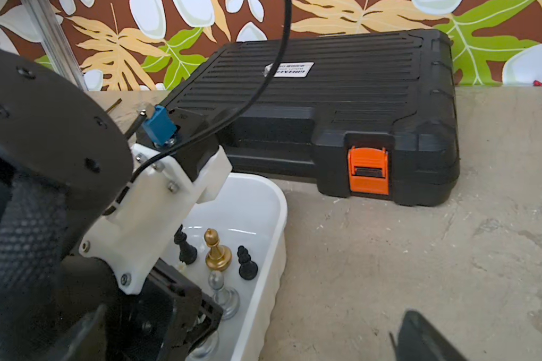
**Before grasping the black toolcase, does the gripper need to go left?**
no

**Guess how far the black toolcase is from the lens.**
Looks like 352 millimetres.

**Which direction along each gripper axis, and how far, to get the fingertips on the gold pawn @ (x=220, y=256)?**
Go 28 millimetres left, 160 millimetres down and 186 millimetres forward.

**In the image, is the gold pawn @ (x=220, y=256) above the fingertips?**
Yes.

